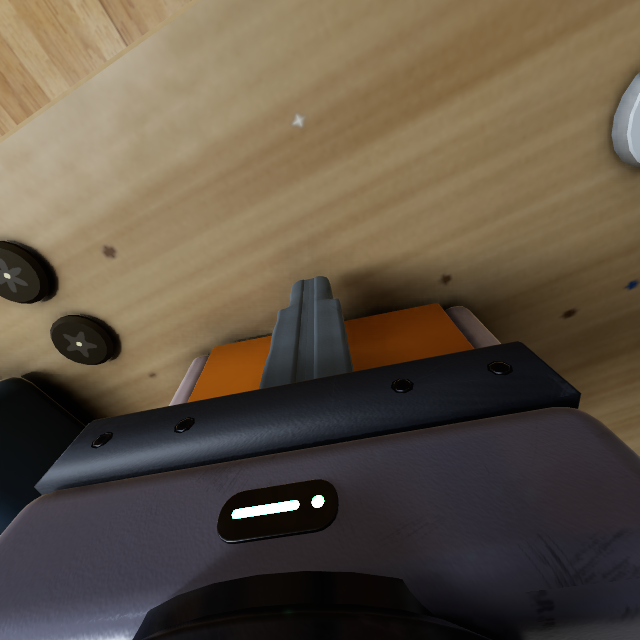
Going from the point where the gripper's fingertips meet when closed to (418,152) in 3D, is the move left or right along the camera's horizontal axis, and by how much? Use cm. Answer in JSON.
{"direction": "right", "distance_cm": 6.1}

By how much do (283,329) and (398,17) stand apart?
163mm

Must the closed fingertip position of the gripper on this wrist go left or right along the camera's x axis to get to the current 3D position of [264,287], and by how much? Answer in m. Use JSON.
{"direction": "left", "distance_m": 0.036}

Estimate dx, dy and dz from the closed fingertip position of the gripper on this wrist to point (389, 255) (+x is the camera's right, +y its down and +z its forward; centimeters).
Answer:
(5.1, -3.0, 2.7)

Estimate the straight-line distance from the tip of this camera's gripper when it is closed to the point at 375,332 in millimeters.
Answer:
48

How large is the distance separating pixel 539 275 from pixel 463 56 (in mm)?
147

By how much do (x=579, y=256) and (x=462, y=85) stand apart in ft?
0.462

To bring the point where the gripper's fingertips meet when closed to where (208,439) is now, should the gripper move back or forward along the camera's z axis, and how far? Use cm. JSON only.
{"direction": "back", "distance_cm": 11.9}

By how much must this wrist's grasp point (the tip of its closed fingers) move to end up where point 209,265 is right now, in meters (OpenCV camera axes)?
(-0.072, -0.024, 0.027)

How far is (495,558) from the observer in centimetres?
3.7

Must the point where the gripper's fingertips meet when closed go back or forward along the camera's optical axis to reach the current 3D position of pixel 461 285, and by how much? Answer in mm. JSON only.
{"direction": "forward", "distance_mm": 40}

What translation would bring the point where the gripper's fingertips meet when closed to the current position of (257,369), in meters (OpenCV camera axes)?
(-0.036, 0.044, 0.010)

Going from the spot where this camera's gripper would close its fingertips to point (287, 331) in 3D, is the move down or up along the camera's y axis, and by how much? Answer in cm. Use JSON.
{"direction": "down", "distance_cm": 1.8}

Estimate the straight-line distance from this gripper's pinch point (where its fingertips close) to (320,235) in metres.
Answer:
0.046

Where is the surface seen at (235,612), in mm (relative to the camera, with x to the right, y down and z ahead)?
(-9, 31, 33)

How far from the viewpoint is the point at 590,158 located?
18.6 centimetres

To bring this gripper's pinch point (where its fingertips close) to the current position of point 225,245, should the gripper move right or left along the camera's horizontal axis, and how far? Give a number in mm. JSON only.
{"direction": "left", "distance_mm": 59}

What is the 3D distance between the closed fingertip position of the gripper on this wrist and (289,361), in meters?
0.085

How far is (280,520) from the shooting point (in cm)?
4.6

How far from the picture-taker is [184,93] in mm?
166
